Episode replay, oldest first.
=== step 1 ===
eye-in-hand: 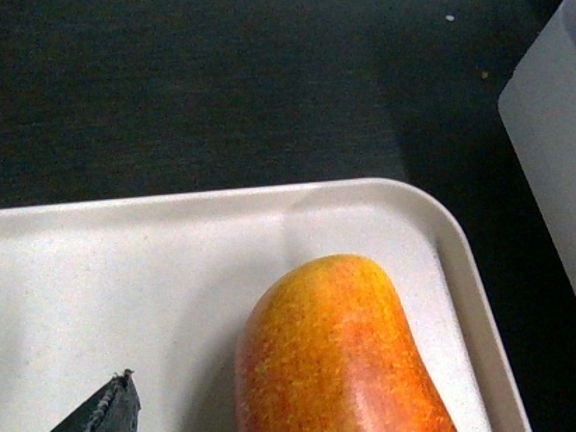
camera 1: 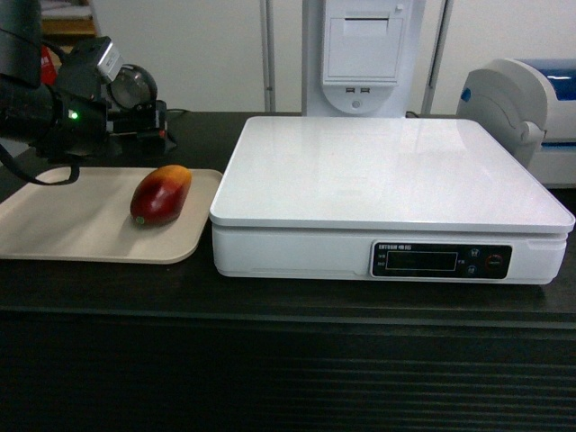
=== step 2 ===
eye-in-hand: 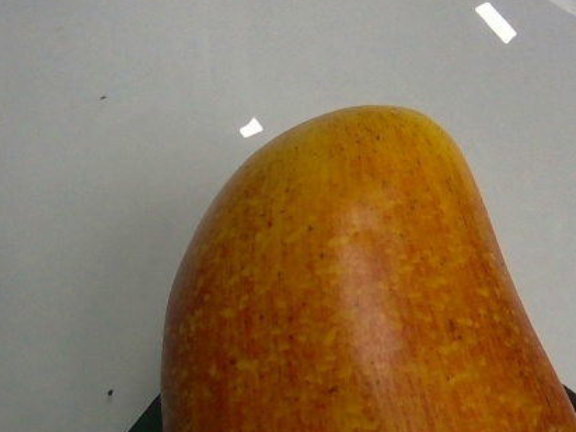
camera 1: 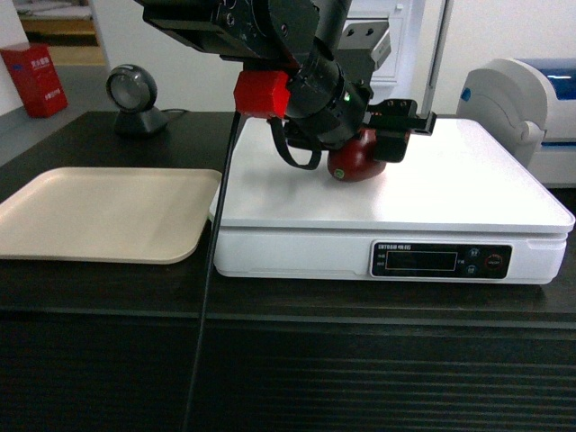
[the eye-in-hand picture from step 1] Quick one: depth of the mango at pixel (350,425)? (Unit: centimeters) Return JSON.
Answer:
{"answer_cm": 12.4}
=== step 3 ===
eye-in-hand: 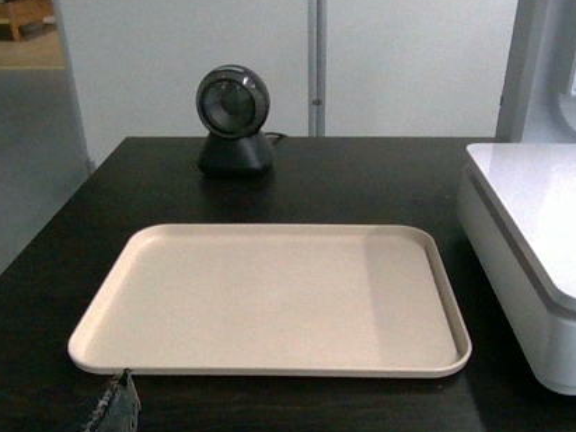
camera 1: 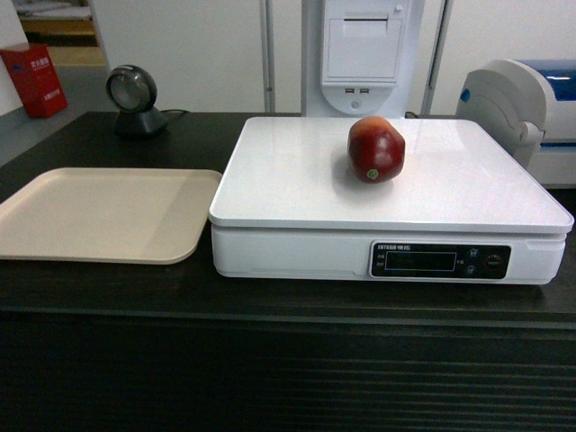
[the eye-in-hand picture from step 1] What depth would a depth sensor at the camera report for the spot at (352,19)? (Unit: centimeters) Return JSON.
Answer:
{"answer_cm": 29.5}
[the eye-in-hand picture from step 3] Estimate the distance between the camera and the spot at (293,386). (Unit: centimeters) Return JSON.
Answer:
{"answer_cm": 39.6}
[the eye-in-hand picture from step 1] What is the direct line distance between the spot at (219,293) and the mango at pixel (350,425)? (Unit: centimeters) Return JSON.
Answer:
{"answer_cm": 9.0}
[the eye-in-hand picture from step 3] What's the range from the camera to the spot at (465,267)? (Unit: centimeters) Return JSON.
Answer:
{"answer_cm": 52.2}
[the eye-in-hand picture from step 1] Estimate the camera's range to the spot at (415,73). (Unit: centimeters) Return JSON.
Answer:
{"answer_cm": 27.8}
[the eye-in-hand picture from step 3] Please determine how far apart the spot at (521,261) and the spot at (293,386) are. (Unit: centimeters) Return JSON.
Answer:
{"answer_cm": 18.6}
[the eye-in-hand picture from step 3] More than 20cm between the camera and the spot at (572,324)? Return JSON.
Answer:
{"answer": true}
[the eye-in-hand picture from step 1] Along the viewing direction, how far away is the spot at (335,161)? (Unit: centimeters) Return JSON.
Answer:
{"answer_cm": 24.2}
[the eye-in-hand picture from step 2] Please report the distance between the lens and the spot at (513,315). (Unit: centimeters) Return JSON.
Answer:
{"answer_cm": 7.0}
